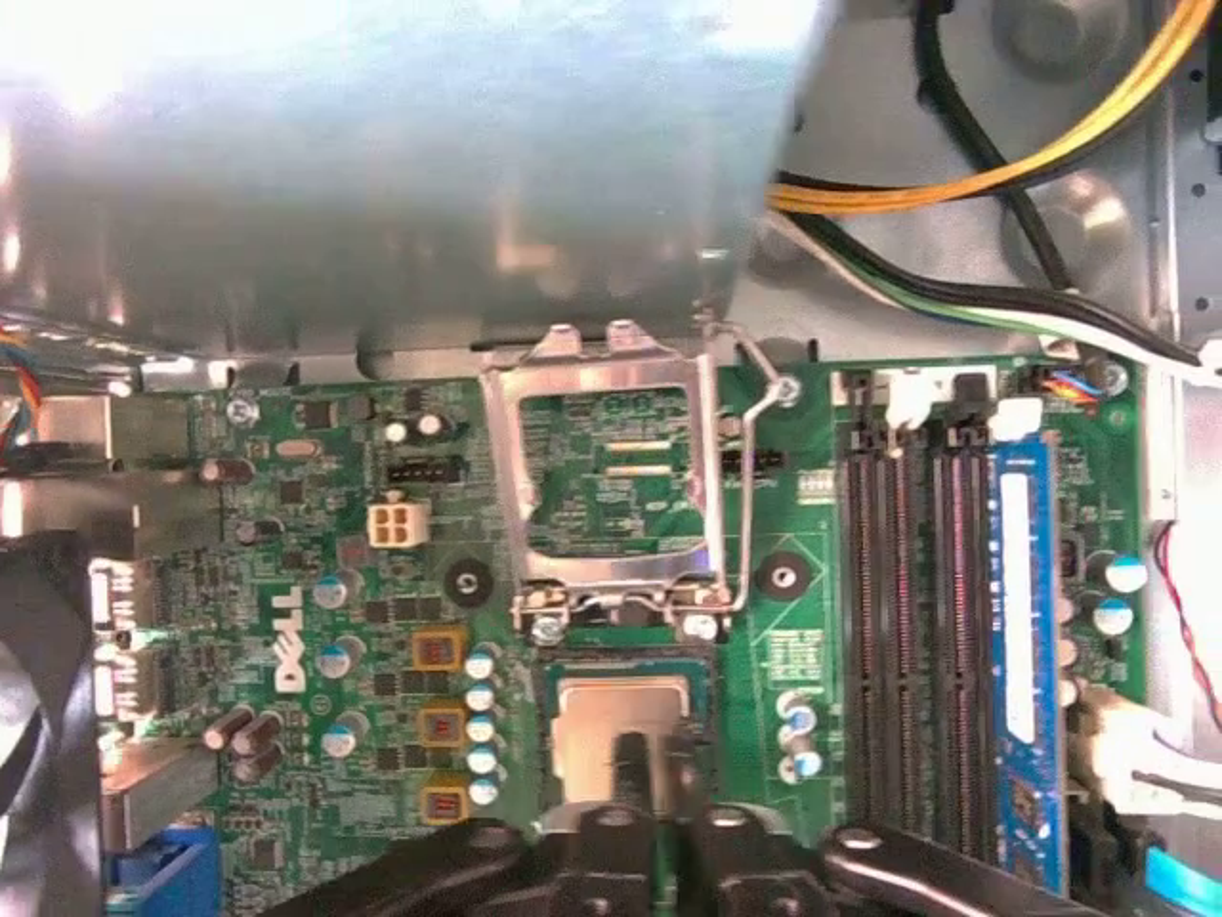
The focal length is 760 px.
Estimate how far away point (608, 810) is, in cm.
10.5
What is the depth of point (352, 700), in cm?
18.7
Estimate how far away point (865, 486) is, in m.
0.169
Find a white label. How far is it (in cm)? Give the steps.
Location: (1016, 488)
Opposite edges: (1015, 474), (1021, 739)
Apparent size = sqrt((1021 - 1015)**2 + (739 - 474)**2) = 265 px
True size ~ 5.4 cm
Depth = focal length * true size / apparent size = 760 * 5.4 / 265 = 15.5 cm
